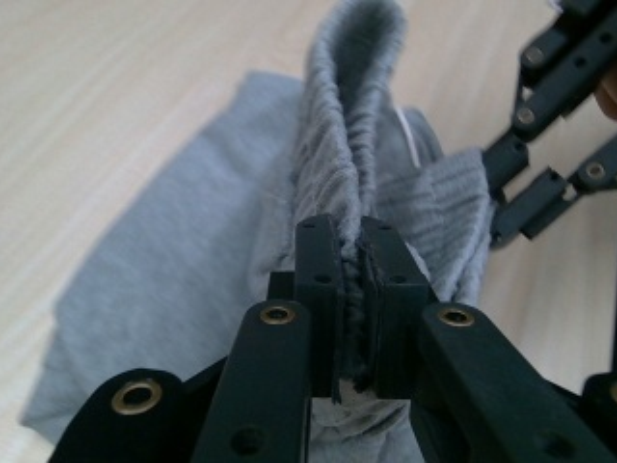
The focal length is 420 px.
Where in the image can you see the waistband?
(348,116)

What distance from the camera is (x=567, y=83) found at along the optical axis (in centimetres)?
14.4

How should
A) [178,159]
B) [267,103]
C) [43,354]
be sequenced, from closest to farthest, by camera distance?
[43,354], [178,159], [267,103]

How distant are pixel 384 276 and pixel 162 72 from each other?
11.14 inches

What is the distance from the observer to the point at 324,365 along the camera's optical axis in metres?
0.078

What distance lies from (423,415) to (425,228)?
85 mm

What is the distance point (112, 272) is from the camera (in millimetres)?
212

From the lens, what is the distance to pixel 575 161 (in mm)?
281

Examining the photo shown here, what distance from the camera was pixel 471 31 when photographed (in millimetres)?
355

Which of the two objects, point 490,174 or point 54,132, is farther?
point 54,132

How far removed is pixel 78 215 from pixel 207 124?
0.097m

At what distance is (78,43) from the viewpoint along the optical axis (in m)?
0.313

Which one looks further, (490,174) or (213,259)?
(213,259)

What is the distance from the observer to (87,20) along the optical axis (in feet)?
1.079

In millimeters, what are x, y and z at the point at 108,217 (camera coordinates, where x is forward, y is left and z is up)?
(234, 112, 8)

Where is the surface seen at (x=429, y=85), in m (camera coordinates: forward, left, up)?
(0.313, -0.090, 0.109)

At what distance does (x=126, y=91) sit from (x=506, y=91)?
0.277 m

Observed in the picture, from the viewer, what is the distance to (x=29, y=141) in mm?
259
